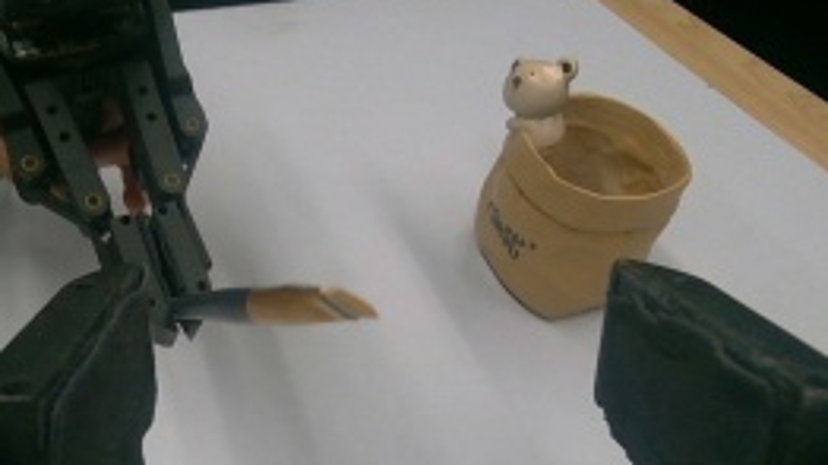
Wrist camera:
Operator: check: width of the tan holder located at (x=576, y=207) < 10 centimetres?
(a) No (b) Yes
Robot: (b) Yes
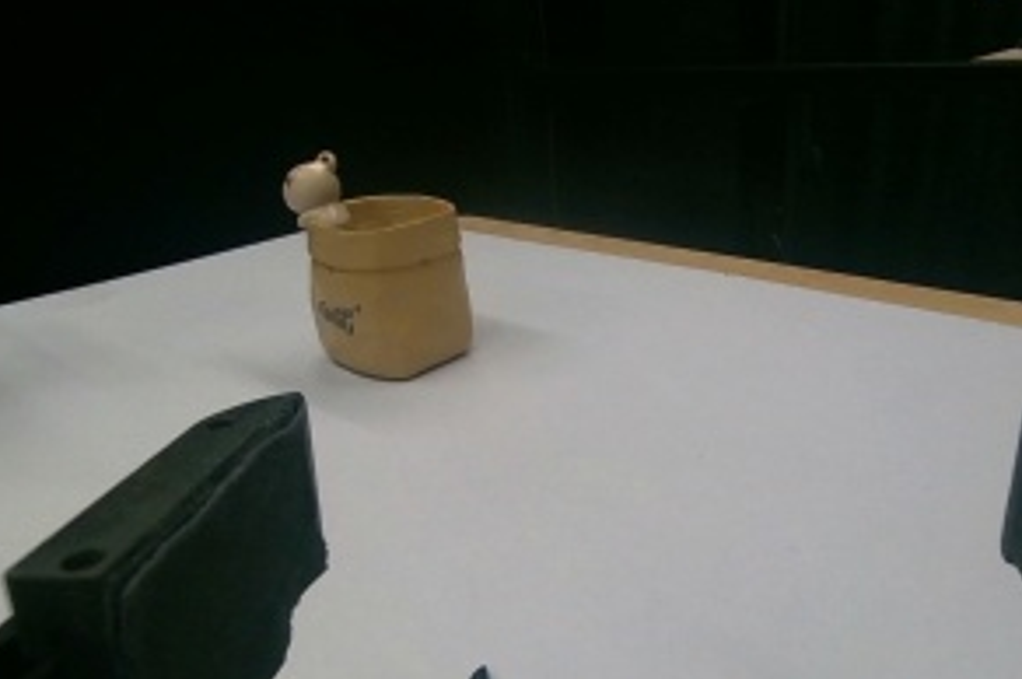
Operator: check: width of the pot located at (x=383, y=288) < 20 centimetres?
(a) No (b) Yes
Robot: (b) Yes
